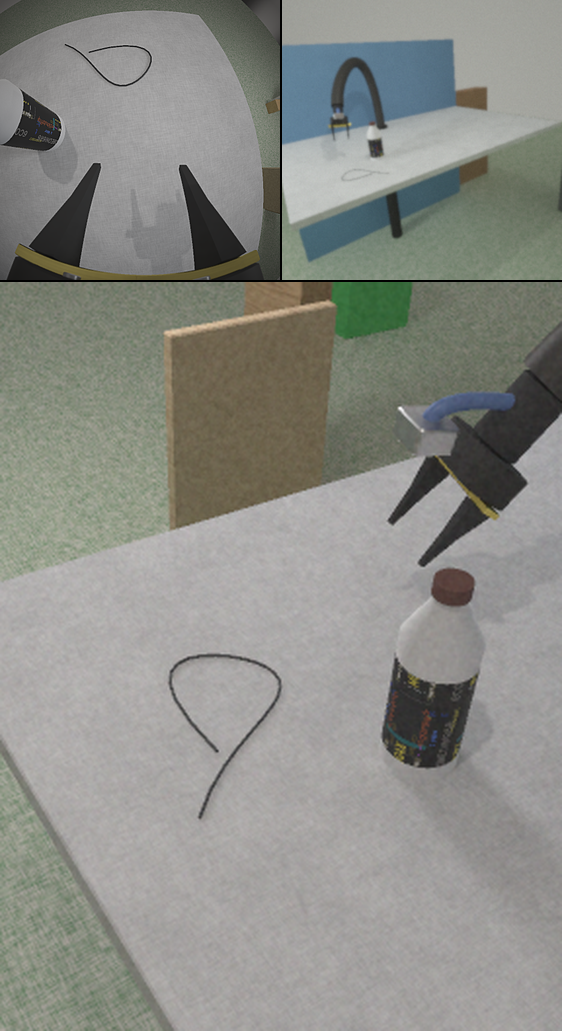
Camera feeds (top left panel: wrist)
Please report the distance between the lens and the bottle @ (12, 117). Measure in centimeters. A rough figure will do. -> approx. 9 cm
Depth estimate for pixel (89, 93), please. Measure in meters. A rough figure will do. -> approx. 0.22 m
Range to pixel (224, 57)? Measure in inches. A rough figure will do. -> approx. 10 in
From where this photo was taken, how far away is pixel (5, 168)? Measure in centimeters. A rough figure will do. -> approx. 18 cm
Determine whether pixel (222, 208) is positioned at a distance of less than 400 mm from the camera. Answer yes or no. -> yes
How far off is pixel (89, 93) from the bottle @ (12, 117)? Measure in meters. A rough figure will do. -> approx. 0.15 m
